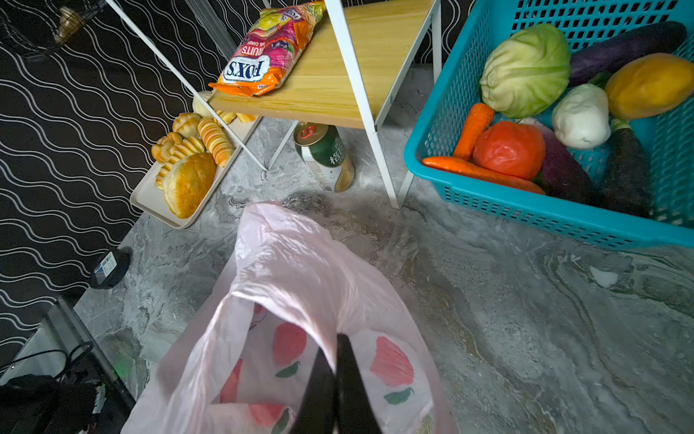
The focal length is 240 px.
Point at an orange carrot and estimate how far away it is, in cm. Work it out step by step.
Position in the image: (454, 165)
Opposite edges: (426, 158), (537, 186)
Size in pixels = sqrt((537 - 426)**2 + (186 - 158)**2) = 114 px
Real size ~ 12.8 cm
Distance = focal length * real size / size in pixels = 240 * 12.8 / 114 = 26.9 cm
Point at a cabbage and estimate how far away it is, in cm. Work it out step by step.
Position in the image: (524, 80)
Opposite edges: (501, 43), (554, 101)
Size in pixels = sqrt((554 - 501)**2 + (101 - 43)**2) = 79 px
Real size ~ 9.2 cm
Distance = focal length * real size / size in pixels = 240 * 9.2 / 79 = 27.9 cm
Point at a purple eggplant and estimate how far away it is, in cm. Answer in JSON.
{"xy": [608, 55], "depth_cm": 30.7}
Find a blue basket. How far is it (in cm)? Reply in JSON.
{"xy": [591, 21], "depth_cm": 33.8}
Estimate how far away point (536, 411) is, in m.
0.227
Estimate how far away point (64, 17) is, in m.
0.378
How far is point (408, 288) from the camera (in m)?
0.313
